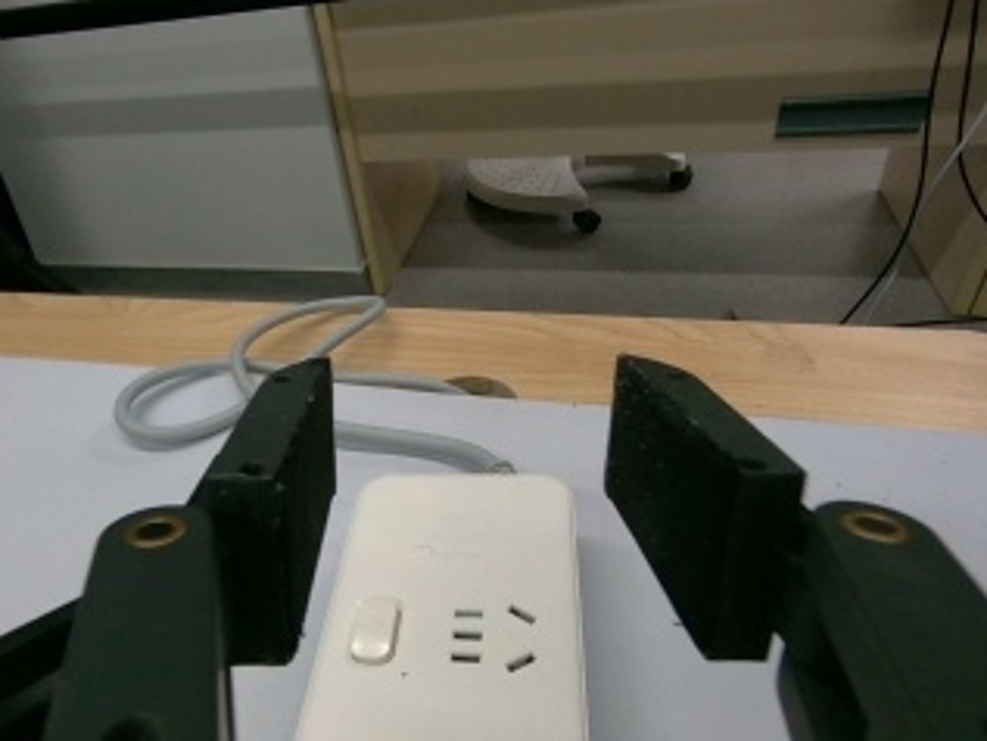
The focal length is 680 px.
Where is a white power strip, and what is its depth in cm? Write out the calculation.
Position in the image: (453, 639)
Endpoints: (331, 608), (577, 608)
Size in pixels = 577 - 331 = 246 px
Physical size ≈ 6.8 cm
Depth = focal length · physical size / size in pixels = 680 · 6.8 / 246 = 18.8 cm
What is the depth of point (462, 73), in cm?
125.6
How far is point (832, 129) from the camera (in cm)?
114.7
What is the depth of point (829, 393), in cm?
30.3
